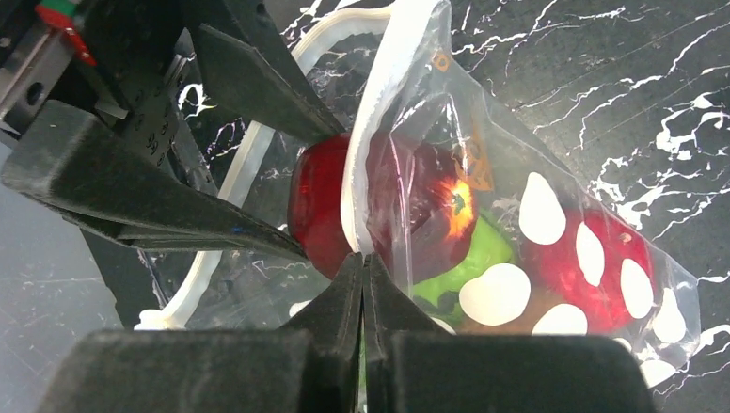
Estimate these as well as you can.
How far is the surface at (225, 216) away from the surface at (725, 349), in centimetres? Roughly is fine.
~32 cm.

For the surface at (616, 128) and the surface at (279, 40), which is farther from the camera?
The surface at (616, 128).

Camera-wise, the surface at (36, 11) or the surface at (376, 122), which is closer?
The surface at (36, 11).

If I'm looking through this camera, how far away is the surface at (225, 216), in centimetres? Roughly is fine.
~15 cm.

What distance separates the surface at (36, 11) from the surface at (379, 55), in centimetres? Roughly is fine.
~9 cm.

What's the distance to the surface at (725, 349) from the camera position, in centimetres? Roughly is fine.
~26 cm.

